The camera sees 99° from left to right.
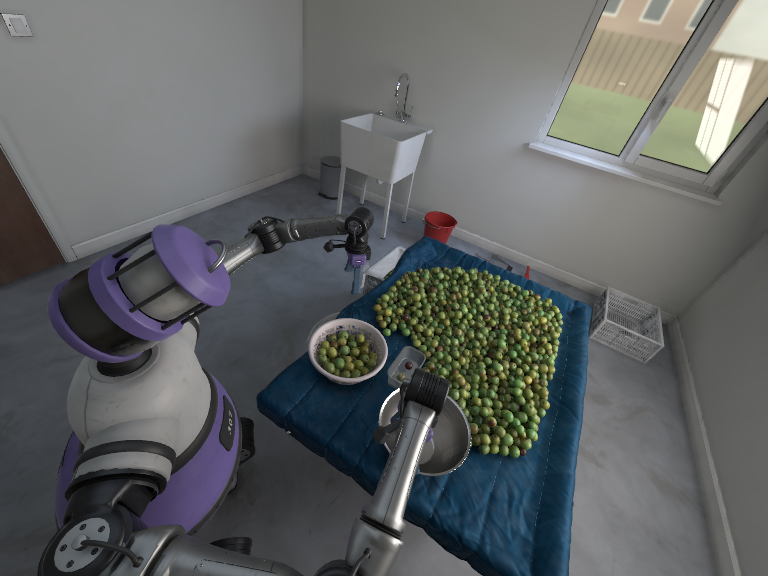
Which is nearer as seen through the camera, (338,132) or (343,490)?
(343,490)

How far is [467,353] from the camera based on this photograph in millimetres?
1241

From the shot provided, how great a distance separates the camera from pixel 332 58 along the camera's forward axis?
2.950 metres

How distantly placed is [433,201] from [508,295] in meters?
1.791

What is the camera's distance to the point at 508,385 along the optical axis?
1175 mm

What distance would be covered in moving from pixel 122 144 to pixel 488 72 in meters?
2.566

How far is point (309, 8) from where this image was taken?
2830mm

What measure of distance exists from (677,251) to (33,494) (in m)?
3.788

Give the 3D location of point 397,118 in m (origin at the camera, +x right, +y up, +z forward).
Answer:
(0.119, 1.491, 2.905)

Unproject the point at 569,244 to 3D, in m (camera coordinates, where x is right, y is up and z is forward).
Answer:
(1.544, 0.362, 2.748)

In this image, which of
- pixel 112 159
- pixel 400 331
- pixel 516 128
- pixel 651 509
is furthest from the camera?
pixel 516 128

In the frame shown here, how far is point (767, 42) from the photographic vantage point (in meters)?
2.809

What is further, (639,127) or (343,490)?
(639,127)

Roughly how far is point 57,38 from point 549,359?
2812 millimetres

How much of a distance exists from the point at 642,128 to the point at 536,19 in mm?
1010

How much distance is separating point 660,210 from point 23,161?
12.895ft

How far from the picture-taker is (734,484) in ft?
4.990

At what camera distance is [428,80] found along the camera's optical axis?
2652mm

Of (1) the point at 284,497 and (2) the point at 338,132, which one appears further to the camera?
(2) the point at 338,132

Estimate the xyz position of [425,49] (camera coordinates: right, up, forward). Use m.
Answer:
(0.321, 1.844, 2.552)

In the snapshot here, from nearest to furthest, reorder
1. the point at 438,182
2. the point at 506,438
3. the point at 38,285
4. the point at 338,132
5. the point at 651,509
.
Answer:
1. the point at 506,438
2. the point at 651,509
3. the point at 38,285
4. the point at 438,182
5. the point at 338,132

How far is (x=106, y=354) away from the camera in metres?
0.472

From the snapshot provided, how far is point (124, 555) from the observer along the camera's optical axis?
1.384 ft
